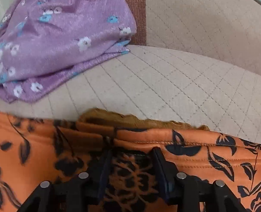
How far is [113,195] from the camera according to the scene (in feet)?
0.287

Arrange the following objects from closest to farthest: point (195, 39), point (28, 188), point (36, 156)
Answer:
point (28, 188)
point (36, 156)
point (195, 39)

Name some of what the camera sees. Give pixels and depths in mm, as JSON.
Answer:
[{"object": "sofa backrest", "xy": [203, 17], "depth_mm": 220}]

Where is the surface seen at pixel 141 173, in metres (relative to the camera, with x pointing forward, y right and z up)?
(0.101, 0.009, -0.056)

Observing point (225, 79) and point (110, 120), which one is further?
point (225, 79)

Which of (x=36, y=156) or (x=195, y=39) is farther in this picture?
(x=195, y=39)

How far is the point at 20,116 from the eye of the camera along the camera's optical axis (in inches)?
6.63

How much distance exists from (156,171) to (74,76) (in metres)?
0.201

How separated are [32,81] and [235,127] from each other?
0.340 meters

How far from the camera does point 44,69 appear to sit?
7.44 inches

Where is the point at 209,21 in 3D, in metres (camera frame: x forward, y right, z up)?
(0.222, 0.182, 0.201)

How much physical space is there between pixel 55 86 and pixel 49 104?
0.038 m

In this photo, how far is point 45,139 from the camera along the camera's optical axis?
12.3cm

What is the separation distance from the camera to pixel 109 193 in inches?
3.51

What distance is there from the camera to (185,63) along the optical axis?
0.236 meters

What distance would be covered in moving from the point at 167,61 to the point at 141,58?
0.050 meters

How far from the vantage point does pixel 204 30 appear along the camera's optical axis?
24.2 cm

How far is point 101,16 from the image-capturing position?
229mm
